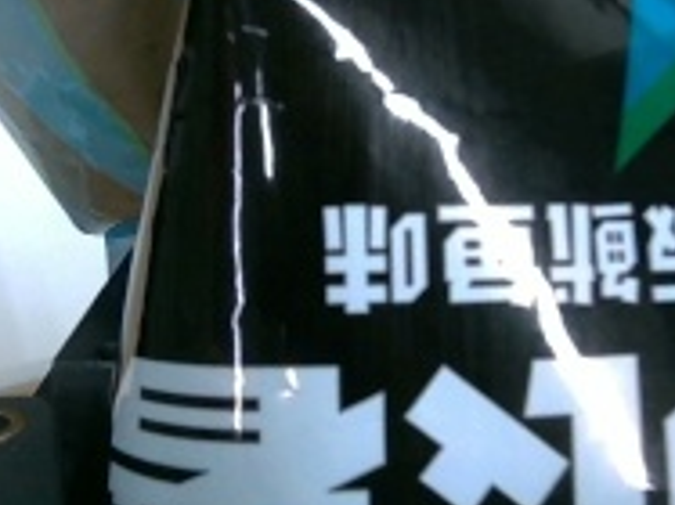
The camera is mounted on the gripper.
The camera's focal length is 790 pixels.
Give the pixel coordinates of the bag. [481, 247]
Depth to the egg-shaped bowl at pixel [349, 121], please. Not found
